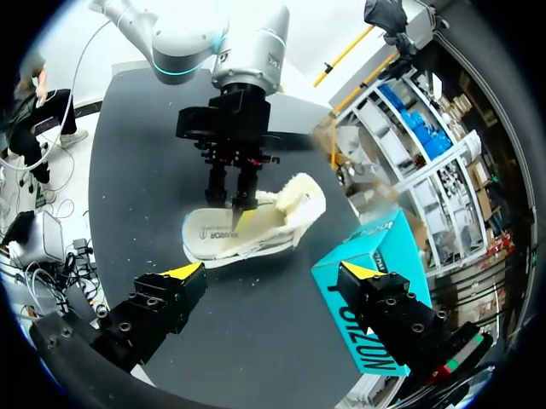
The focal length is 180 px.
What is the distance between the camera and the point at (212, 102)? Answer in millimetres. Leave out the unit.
203

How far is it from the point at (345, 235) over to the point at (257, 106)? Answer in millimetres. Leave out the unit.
429

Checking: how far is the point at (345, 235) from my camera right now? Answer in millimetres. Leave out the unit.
490

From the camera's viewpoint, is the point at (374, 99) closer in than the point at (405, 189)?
no

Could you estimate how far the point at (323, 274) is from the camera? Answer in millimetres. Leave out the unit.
347

